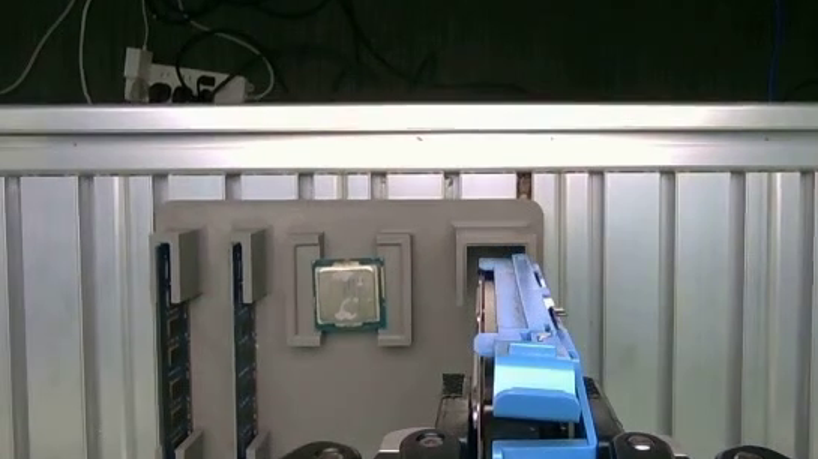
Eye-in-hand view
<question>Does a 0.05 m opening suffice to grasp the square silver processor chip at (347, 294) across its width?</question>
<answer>yes</answer>
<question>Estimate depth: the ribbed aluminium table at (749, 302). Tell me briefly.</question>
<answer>Maybe 0.335 m.</answer>
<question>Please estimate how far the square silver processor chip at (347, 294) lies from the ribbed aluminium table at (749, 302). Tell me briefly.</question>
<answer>Looks like 0.224 m.</answer>
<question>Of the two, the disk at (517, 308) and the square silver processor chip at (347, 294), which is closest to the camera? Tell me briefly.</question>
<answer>Should be the disk.</answer>
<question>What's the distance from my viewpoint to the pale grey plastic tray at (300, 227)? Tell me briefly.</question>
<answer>I'd say 0.314 m.</answer>
